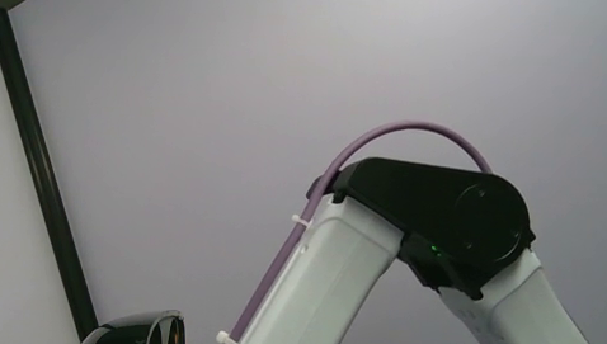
How far back from the lens is the spot at (446, 34)? -> In camera coordinates, the spot at (446, 34) has a depth of 0.765 metres.
How far from the camera would you say the spot at (545, 301) is? -> The spot at (545, 301) lies at roughly 0.378 metres from the camera.
Looking at this photo, what's the depth of the spot at (379, 61)? -> The photo places the spot at (379, 61) at a depth of 0.794 metres.
How far from the camera would you say the spot at (238, 269) is? -> Measured from the camera, the spot at (238, 269) is 0.871 metres away.
